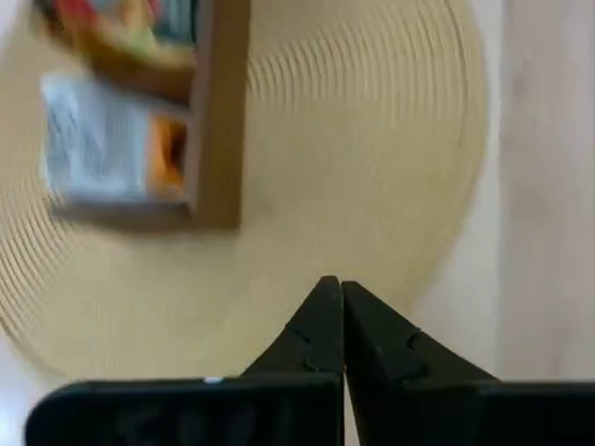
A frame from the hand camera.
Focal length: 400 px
Operator: what is distance of the spot at pixel (81, 177) to the camera
Robot: ~19.7 cm
Operator: At what distance from the camera does the spot at pixel (163, 110) appear?
Robot: ~20.1 cm
Operator: What's the distance to the spot at pixel (413, 139) from the camera position?
Robot: ~22.1 cm
Operator: Along the viewing direction, how far away is the spot at pixel (167, 110)?
Robot: ~20.2 cm
Operator: Find the distance between the spot at pixel (403, 232) and the camera.
Robot: ~21.3 cm
